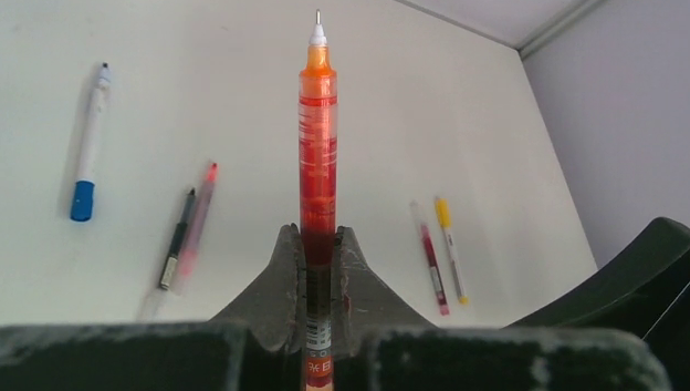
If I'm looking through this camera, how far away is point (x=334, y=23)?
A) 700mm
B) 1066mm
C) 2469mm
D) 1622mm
A) 700mm
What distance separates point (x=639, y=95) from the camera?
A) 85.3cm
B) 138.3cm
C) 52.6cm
A) 85.3cm
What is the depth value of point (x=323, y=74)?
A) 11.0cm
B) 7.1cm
A) 11.0cm
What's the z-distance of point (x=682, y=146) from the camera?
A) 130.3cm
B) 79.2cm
B) 79.2cm
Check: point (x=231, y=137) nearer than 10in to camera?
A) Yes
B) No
B) No
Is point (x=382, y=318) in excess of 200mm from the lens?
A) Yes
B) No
B) No
